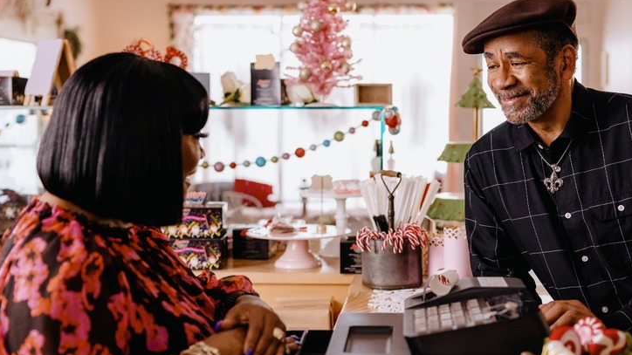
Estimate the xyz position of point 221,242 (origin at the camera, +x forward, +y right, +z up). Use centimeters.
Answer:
(229, -32, -21)

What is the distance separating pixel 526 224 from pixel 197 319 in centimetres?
86

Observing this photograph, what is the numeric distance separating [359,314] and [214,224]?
1.30 meters

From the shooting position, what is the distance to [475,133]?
2.52m

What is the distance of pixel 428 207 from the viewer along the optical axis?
2061 mm

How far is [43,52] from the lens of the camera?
2.63 metres

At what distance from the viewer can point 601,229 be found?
4.94 ft

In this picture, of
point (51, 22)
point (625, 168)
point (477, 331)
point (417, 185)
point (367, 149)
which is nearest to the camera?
point (477, 331)

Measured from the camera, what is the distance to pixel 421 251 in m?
2.00

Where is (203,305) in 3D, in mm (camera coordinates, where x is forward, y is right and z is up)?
(1144, -186, -213)

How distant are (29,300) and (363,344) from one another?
435 millimetres

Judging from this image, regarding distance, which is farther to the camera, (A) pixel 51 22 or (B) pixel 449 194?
(A) pixel 51 22

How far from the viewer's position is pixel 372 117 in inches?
97.1

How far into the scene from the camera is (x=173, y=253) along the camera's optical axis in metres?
1.20

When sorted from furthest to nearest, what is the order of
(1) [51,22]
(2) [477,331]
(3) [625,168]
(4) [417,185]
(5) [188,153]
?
(1) [51,22], (4) [417,185], (3) [625,168], (5) [188,153], (2) [477,331]

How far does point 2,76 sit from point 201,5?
4.31 metres

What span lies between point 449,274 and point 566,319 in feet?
1.06

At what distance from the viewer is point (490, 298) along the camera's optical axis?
0.96 m

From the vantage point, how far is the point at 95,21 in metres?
6.74

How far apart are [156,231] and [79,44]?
5.55 meters

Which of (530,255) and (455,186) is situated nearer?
(530,255)

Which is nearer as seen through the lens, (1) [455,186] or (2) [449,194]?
(2) [449,194]

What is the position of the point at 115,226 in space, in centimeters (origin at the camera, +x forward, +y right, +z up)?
(102, -30, -7)
